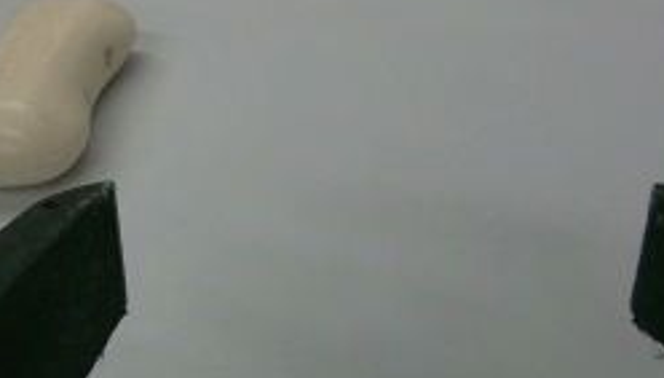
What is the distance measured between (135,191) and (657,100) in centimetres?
17.4

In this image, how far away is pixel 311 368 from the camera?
0.14m

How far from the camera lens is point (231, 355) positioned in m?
0.14

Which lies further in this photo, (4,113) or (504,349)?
(4,113)

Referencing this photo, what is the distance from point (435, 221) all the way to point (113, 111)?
0.13 metres

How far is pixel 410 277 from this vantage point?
15.2 centimetres

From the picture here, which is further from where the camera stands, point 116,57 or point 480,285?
point 116,57

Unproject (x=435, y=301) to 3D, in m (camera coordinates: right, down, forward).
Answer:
(0.026, 0.028, 0.146)

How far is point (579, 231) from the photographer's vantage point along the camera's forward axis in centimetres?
15.8

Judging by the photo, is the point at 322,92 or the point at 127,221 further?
the point at 322,92

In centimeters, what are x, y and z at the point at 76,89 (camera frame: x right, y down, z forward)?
(-8.5, -3.3, 19.1)

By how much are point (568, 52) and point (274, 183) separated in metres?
0.12

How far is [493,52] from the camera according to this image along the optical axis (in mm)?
221

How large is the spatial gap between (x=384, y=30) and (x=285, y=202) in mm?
101

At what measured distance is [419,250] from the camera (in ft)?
0.52

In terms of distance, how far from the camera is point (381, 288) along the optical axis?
15.0cm

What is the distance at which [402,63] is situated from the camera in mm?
221

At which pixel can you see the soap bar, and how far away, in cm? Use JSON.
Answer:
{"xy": [30, 89], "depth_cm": 17.8}
